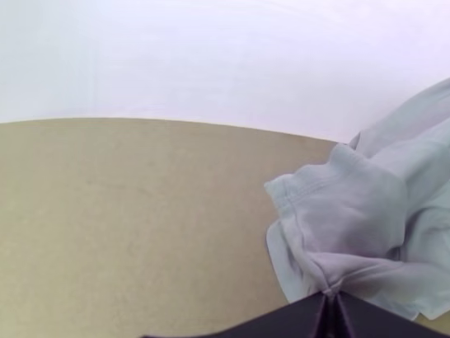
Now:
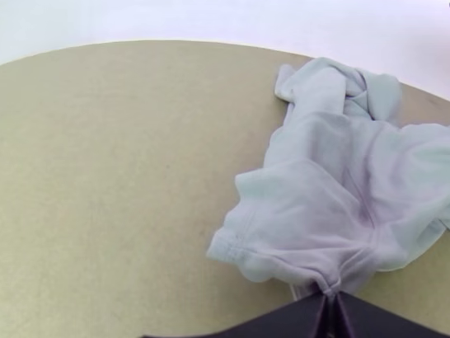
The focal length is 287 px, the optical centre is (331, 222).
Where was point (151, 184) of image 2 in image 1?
[168, 284]
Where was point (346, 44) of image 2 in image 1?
[338, 123]
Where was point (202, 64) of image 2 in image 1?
[204, 154]
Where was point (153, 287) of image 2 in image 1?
out of view
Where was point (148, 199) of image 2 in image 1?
[167, 299]
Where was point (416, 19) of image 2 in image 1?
[406, 93]
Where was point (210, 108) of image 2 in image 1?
[213, 206]
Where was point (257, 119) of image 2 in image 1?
[255, 218]
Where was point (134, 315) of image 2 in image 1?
out of view
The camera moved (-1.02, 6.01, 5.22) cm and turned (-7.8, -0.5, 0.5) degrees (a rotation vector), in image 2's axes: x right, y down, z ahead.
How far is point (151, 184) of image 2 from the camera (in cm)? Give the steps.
Match in image 1: (168, 284)
Lens distortion: too large to triangulate
Depth by eye: about 19.8 cm
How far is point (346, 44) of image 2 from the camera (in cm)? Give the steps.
Match in image 1: (338, 123)
Lens distortion: too large to triangulate
Depth by eye: about 43.9 cm
